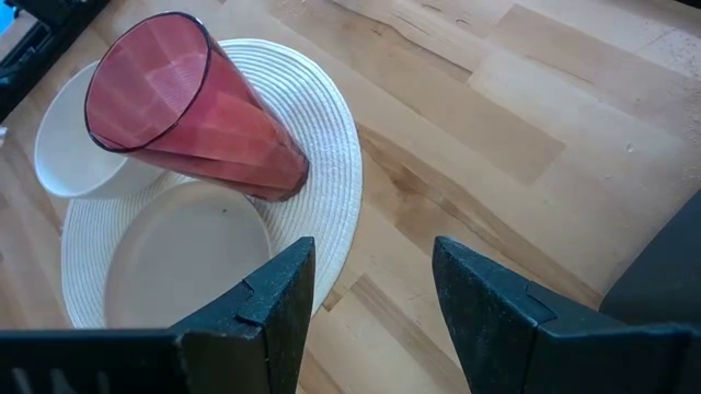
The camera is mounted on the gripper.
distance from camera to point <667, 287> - 208 millimeters
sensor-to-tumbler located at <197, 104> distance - 186 millimeters
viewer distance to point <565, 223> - 254 millimeters
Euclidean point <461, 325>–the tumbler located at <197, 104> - 165 millimeters
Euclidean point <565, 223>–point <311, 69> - 268 millimeters
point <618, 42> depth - 278 millimeters
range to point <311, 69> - 365 millimeters
